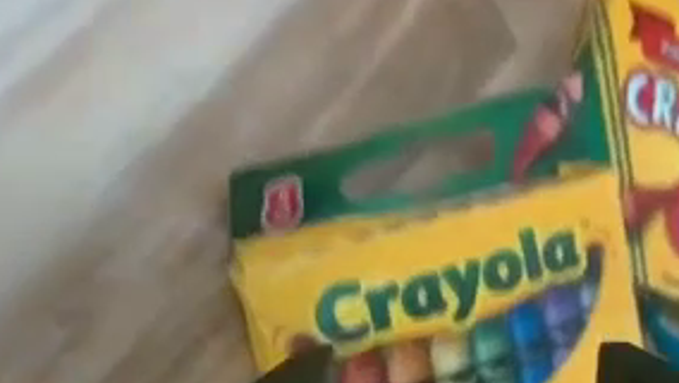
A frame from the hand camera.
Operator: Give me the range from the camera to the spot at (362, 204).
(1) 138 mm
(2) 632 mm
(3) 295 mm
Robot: 1
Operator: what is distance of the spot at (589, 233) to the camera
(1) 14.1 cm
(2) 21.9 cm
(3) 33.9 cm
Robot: 1
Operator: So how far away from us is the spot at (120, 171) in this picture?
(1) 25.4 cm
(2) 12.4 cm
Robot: 2
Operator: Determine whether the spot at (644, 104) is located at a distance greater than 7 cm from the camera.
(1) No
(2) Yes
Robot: 2
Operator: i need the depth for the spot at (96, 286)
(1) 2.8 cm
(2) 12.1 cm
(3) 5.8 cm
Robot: 2
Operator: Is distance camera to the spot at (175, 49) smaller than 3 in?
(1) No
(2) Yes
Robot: 1
